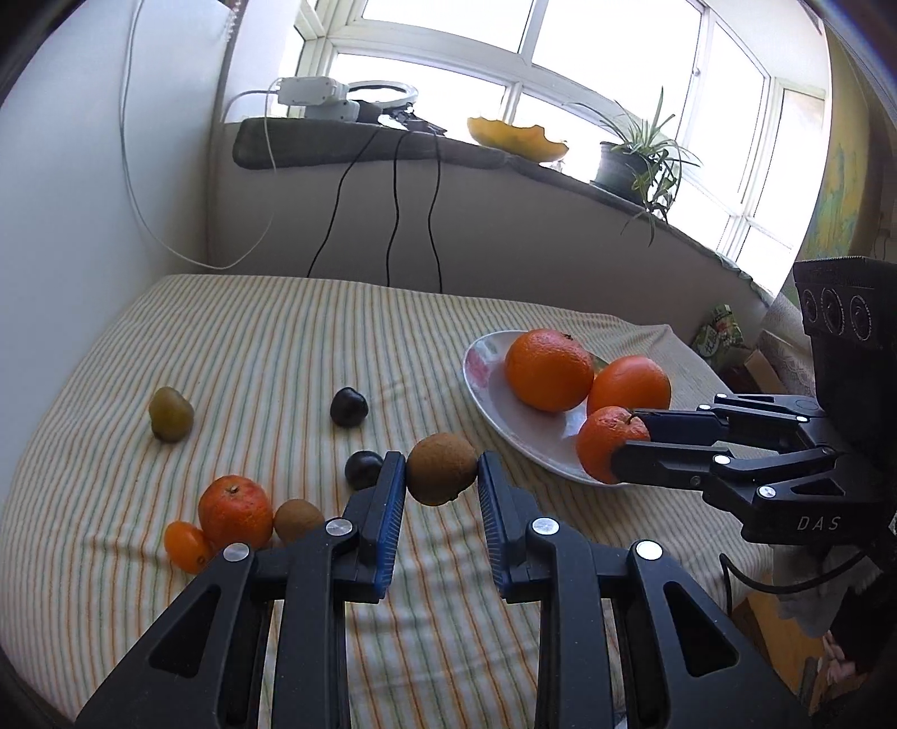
As far as I can tell, the large orange @ (549, 370) is twenty-four centimetres from the camera.
The large orange @ (549, 370) is roughly seven centimetres across.
Along the camera's viewing axis, the striped cloth is twenty-six centimetres out.
The range from the camera to the tiny orange fruit @ (611, 426) is fourteen centimetres.
